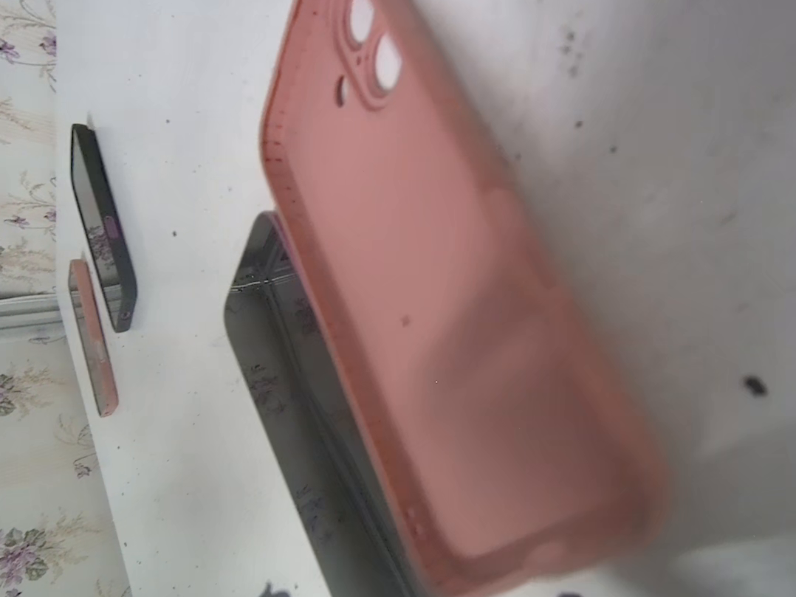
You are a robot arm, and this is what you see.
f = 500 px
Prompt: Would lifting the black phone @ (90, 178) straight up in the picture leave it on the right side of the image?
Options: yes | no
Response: no

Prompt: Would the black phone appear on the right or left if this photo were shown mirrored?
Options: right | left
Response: right

